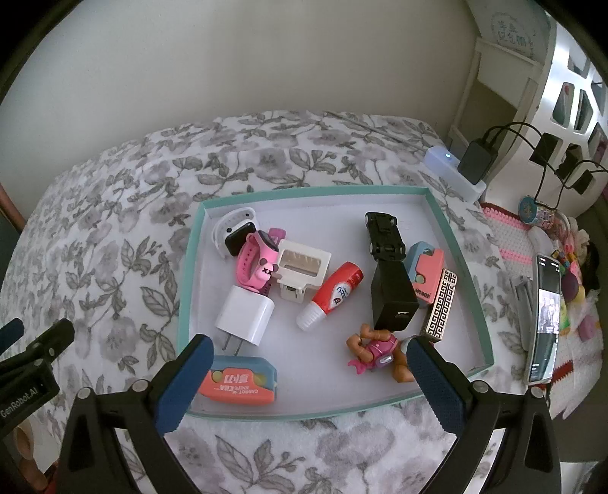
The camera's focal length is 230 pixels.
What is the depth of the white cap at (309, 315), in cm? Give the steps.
Actual size ≈ 2.5 cm
Endpoints: (298, 326), (320, 307)
Size in the image = sqrt((320 - 298)^2 + (326 - 307)^2) = 29 px
Distance from the camera = focal length * actual size / size in the image = 230 * 2.5 / 29 = 19.8 cm
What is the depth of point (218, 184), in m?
0.308
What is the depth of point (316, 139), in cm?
36.1
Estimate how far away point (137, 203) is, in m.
0.300
